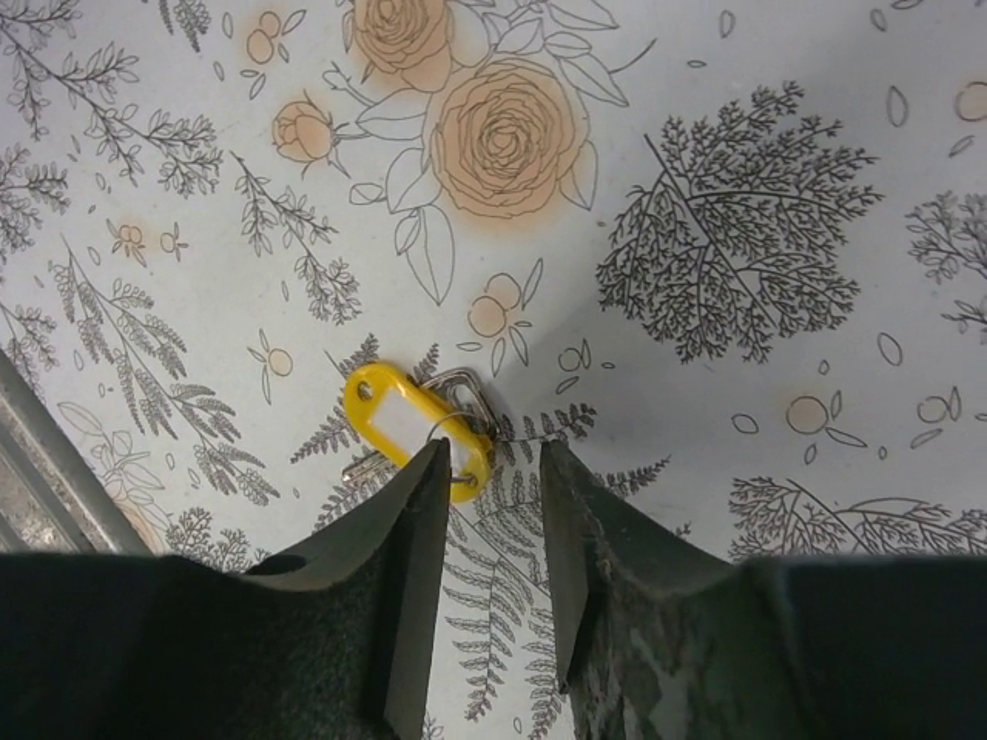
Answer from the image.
Is my end effector aligned on the yellow key at (395,415) inside 0.014 m?
Options: Yes | No

No

How much approach distance remains between the fingertips and the yellow key at (395,415)?
Options: 0.072 m | 0.142 m | 0.036 m | 0.018 m

0.018 m

